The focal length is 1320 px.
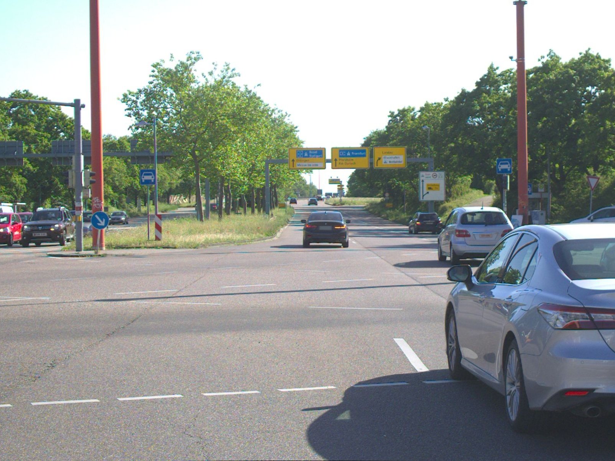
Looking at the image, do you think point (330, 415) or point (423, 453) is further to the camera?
point (330, 415)

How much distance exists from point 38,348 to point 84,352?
0.65m

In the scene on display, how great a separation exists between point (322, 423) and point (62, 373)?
3.68 metres

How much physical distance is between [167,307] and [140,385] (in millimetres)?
8770

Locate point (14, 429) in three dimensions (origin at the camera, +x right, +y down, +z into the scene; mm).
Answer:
(-2085, 1409, 9349)

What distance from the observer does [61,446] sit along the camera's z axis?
8.75 metres

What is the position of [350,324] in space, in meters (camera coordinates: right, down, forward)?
(0.57, 1.25, 17.52)

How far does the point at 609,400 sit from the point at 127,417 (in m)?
3.89

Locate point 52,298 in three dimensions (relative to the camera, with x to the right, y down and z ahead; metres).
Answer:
(-4.29, 1.14, 22.07)

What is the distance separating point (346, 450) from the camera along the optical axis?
855 centimetres

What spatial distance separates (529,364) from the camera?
29.7 feet

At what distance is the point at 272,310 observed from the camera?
65.0 feet

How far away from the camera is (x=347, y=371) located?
1275cm

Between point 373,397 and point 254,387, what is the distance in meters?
1.27

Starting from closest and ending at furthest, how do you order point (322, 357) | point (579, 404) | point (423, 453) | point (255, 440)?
point (579, 404), point (423, 453), point (255, 440), point (322, 357)

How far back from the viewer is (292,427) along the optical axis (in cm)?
955

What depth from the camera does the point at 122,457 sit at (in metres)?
8.47

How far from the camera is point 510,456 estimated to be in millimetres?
8424

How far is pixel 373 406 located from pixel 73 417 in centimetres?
237

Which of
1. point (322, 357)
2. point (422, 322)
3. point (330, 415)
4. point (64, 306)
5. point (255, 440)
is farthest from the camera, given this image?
point (64, 306)

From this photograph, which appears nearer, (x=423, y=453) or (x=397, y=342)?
(x=423, y=453)

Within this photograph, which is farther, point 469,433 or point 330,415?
point 330,415

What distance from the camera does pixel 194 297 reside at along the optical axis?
22.3m
